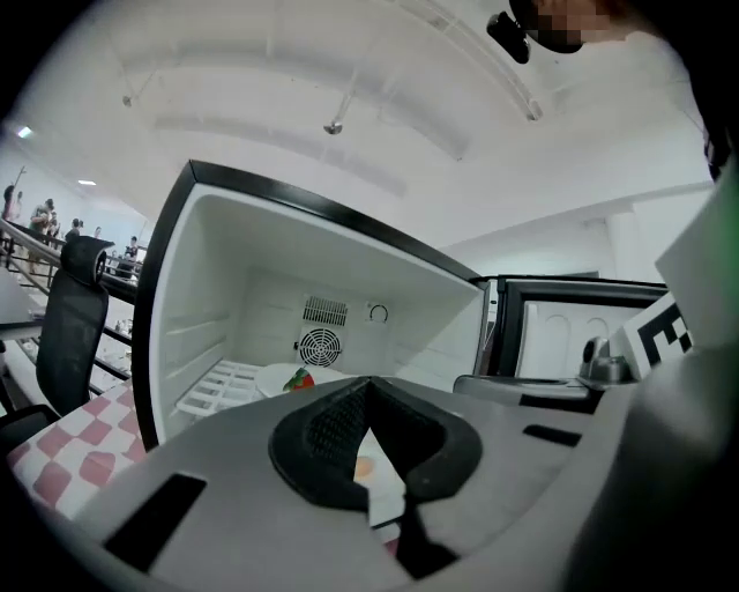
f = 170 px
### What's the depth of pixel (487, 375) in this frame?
20.3 cm

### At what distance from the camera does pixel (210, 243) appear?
13.3 cm

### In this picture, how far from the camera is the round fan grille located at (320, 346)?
32.0 cm

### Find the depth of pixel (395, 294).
33.1 cm

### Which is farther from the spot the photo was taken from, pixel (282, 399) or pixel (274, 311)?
Pixel (274, 311)

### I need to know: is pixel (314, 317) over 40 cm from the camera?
No

